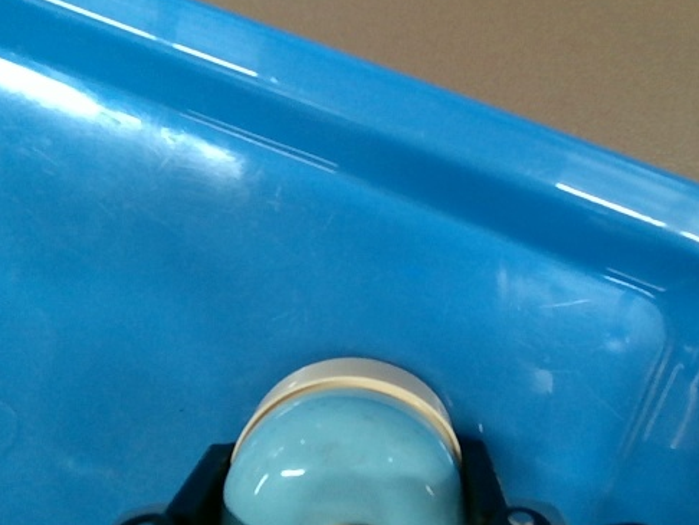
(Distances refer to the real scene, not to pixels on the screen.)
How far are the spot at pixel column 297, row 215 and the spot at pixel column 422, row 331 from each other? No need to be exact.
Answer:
2 inches
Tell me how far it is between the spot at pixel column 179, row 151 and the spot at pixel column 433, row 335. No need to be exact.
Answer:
3 inches
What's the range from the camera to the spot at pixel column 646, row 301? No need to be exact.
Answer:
6 inches
